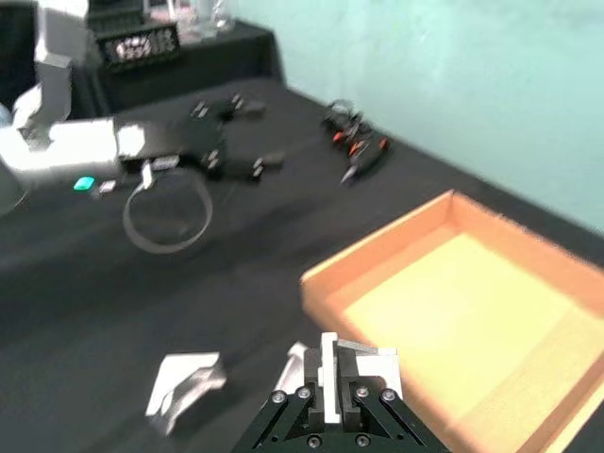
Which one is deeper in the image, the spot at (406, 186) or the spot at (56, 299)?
spot at (406, 186)
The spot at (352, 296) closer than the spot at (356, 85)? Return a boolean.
True
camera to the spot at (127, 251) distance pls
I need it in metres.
0.403
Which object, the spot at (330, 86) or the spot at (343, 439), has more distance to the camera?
spot at (330, 86)
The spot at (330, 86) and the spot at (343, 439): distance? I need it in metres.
1.085
